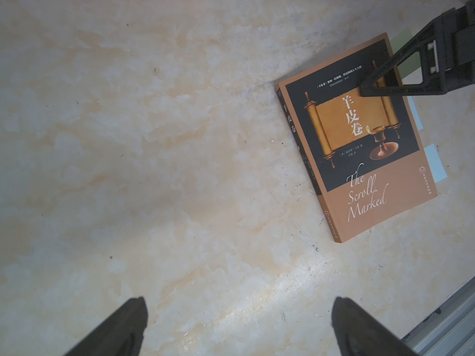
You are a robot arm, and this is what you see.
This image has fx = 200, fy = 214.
1. Does the blue sticky note near x=436, y=167 show up to the right of the hand in the frame? (Y/N)
Y
2. right or left: which way should the book near x=361, y=148 be moved, in this photo, to come into line with the gripper?
left
